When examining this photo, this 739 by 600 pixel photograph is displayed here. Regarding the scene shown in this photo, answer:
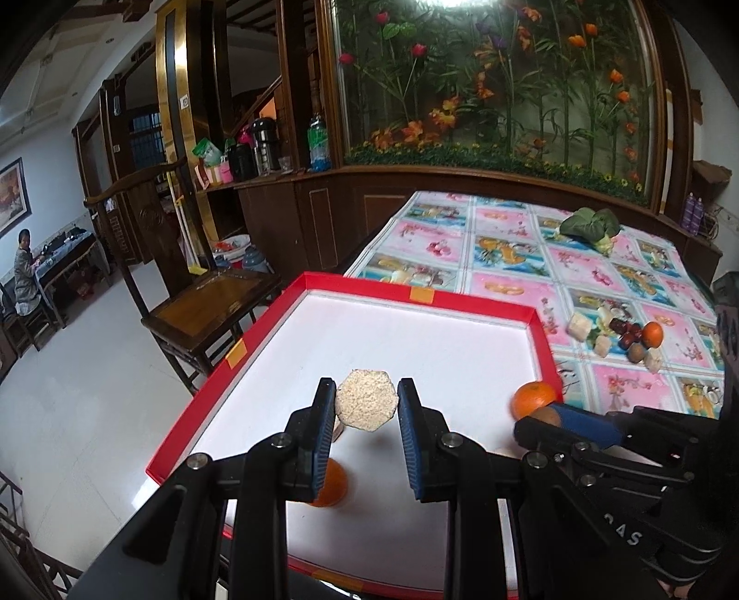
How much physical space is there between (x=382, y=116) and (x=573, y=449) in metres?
1.536

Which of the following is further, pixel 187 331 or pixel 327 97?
pixel 327 97

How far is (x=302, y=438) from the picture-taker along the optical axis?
3.15 inches

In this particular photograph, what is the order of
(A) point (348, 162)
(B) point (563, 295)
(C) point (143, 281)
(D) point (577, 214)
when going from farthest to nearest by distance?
(C) point (143, 281)
(A) point (348, 162)
(D) point (577, 214)
(B) point (563, 295)

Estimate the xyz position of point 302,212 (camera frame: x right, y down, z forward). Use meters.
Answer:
(-0.343, -0.535, 1.432)

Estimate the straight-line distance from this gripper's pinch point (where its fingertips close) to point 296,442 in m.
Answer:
0.057

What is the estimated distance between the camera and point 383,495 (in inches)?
5.78

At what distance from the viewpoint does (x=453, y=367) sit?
9.18 inches

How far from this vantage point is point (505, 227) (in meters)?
0.510

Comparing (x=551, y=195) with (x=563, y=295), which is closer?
(x=563, y=295)

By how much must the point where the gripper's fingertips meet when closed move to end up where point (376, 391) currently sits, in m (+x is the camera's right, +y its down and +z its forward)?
(0.004, -0.003, -0.019)

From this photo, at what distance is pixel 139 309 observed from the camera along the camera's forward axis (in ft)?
2.554

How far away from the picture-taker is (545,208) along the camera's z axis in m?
0.556

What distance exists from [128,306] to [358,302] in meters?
2.610

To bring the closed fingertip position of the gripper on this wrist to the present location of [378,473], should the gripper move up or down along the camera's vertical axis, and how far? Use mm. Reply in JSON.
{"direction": "down", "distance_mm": 67}

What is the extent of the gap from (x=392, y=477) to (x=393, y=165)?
1.404 metres

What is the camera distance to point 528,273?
366 millimetres

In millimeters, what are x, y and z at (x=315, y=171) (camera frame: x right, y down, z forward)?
(-273, -750, 1367)

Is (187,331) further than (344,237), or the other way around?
(344,237)

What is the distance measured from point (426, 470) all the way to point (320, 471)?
0.103 ft

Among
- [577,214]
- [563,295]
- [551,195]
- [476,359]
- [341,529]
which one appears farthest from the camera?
[551,195]

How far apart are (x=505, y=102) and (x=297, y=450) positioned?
1514 mm

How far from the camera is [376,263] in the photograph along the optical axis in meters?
0.389

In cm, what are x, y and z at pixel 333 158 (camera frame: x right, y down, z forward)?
(-17.6, -81.0, 134.1)

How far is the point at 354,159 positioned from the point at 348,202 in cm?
24.3

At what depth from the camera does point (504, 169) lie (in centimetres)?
114.9

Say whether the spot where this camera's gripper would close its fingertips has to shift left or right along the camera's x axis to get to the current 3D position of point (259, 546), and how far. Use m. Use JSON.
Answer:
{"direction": "left", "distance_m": 0.021}
